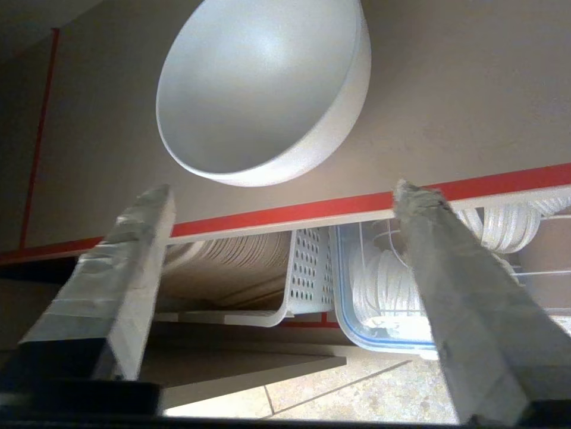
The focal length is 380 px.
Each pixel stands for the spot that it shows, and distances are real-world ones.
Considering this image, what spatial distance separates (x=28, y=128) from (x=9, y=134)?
0.142 feet

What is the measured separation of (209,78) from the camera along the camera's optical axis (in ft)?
0.737

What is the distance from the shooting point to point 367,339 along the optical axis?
38.5 centimetres

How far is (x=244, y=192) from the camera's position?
0.814 ft

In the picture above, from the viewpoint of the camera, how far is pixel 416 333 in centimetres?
36.5

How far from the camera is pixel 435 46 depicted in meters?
0.214

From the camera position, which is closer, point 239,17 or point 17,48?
point 239,17

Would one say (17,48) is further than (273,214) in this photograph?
Yes

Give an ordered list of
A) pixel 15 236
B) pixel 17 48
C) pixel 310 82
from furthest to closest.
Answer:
pixel 17 48
pixel 15 236
pixel 310 82

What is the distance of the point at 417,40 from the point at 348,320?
275 mm

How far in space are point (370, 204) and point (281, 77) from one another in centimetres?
9.1

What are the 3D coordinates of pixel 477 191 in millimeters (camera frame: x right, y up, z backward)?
(89, 11, -185)

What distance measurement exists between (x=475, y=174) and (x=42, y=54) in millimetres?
483

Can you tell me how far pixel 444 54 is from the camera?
211 millimetres

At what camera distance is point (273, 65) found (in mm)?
224

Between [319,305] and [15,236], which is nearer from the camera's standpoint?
[15,236]

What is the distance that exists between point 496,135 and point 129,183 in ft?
0.832

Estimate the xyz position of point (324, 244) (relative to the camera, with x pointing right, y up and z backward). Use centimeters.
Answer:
(5.7, -4.5, -58.0)

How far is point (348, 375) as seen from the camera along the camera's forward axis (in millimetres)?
677

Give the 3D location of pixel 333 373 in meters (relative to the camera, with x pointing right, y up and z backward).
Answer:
(0.085, -0.284, -0.690)

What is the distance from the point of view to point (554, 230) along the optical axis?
1.231ft

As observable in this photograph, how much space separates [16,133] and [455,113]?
452mm

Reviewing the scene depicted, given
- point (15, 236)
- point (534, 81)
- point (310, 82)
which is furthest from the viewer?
point (15, 236)
